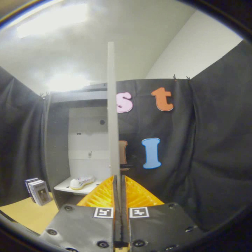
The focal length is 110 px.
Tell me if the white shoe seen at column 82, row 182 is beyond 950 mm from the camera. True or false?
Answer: false
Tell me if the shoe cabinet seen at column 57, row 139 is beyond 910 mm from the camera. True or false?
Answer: false
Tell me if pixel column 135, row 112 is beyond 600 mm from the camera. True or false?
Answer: true
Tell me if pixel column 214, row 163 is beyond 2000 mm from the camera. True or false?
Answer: false
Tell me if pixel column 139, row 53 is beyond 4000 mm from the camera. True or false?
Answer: false
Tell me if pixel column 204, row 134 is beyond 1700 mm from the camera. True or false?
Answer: false
